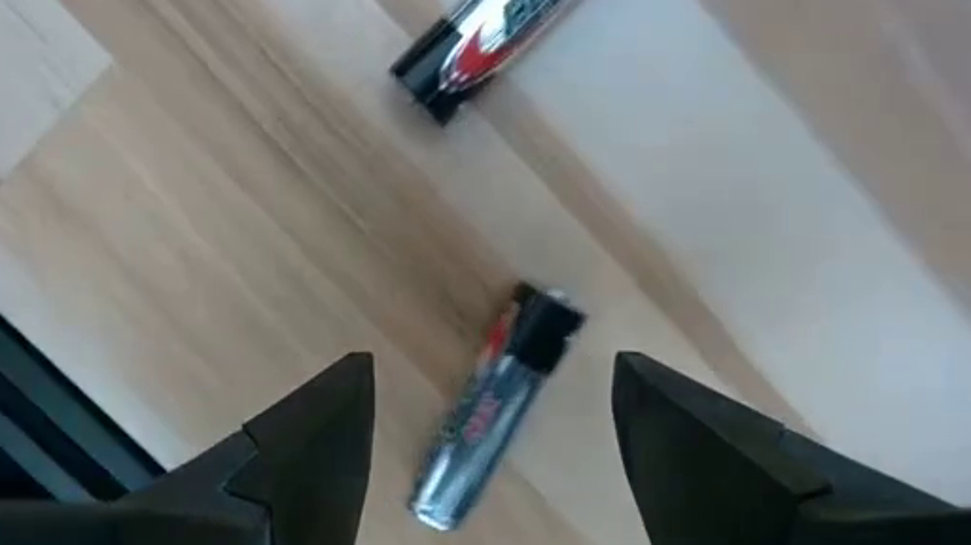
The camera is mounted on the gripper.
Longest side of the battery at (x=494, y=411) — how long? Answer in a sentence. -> In real life, the battery at (x=494, y=411) is about 5 centimetres long.
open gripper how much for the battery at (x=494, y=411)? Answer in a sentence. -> The battery at (x=494, y=411) measures 1 centimetre across.
